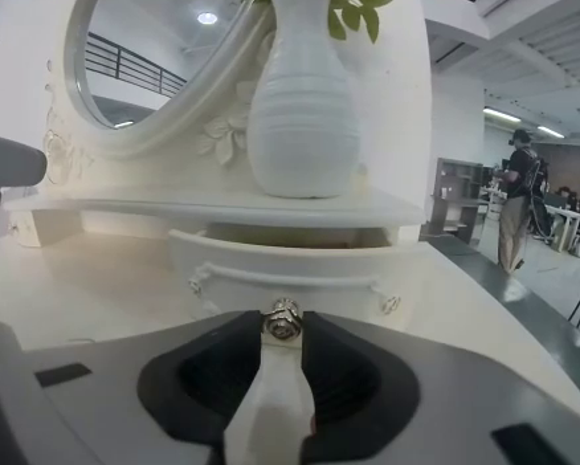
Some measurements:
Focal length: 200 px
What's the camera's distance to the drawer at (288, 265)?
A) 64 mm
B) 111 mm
B)
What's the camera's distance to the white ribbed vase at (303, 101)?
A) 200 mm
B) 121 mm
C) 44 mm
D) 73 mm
B)
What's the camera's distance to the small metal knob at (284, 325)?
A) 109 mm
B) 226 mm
A)
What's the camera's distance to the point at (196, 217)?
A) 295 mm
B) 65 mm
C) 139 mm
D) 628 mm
C)
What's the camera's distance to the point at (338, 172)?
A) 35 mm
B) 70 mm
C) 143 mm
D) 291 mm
C)
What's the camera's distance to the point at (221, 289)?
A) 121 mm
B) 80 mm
A)
